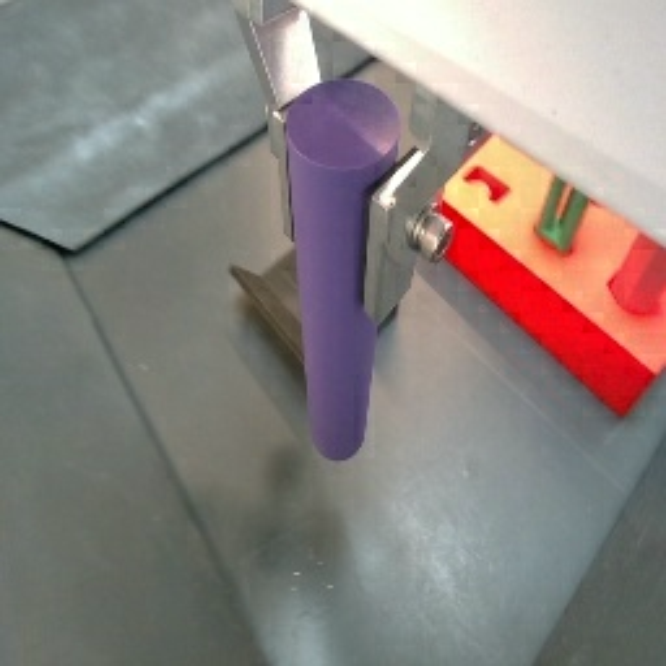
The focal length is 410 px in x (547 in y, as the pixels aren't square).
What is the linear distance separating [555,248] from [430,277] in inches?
4.38

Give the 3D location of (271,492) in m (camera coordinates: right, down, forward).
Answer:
(-0.042, 0.093, 0.314)

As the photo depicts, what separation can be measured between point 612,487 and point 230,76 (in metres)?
0.530

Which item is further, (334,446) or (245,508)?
(245,508)

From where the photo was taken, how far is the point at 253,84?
53.9 cm

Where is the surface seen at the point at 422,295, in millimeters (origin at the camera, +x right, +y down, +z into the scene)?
(95, -28, 397)

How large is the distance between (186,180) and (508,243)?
37.7 cm

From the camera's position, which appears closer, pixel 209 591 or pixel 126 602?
pixel 126 602

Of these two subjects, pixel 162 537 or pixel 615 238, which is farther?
pixel 615 238

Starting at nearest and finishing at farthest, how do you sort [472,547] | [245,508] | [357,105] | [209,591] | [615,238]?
[357,105]
[209,591]
[472,547]
[245,508]
[615,238]

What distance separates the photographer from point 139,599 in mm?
238

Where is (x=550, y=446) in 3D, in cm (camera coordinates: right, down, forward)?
(17.7, 6.7, 31.7)

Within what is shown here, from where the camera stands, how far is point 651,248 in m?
0.281

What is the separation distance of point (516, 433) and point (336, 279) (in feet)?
0.825

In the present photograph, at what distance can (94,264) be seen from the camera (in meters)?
0.447

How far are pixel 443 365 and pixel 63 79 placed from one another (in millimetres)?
478

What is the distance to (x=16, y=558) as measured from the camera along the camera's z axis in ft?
0.722

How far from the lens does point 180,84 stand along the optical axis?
0.503m

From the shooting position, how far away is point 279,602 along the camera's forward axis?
0.278 meters

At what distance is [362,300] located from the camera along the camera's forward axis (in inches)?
5.73

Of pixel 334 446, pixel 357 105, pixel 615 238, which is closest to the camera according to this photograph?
pixel 357 105

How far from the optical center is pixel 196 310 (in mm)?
406

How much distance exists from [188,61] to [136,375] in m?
0.317
